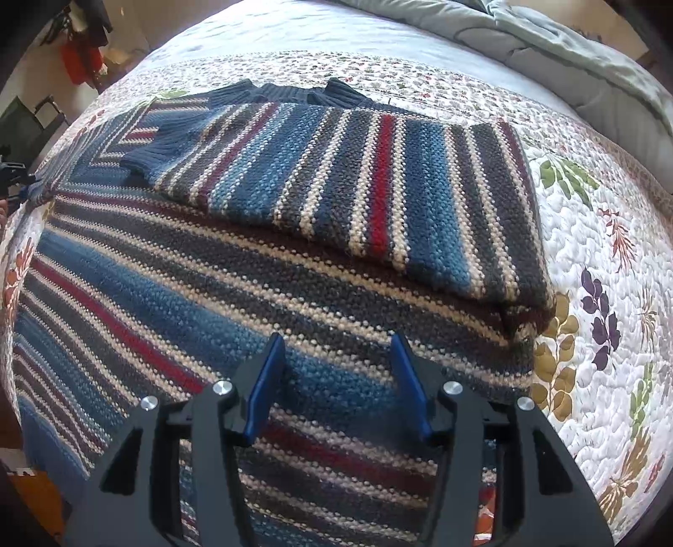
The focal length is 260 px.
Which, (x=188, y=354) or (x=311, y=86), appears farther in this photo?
(x=311, y=86)

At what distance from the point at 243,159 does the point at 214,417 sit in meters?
0.182

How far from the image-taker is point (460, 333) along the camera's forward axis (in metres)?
0.133

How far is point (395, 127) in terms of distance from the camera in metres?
0.196

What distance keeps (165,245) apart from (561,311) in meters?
0.308

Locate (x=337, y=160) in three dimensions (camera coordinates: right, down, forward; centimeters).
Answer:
(-0.1, -8.6, 17.4)

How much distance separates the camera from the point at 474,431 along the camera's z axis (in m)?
0.057

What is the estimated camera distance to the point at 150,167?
18.5 centimetres

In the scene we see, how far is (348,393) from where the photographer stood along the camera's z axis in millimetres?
125

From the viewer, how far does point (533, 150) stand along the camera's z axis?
0.219m

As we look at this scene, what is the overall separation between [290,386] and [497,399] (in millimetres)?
117

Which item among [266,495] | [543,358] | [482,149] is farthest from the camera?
[482,149]

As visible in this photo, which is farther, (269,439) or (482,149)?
(482,149)

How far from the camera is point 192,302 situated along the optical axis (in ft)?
0.485

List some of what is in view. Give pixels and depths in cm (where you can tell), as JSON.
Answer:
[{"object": "grey-green duvet", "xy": [568, 37]}, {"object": "striped knit sweater", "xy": [235, 269], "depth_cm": 15.3}, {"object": "white floral quilt", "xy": [601, 261]}]

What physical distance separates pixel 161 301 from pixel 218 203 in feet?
0.255

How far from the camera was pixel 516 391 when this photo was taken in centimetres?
11.4

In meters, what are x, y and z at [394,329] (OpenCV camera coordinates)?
(0.030, 0.027, 0.135)
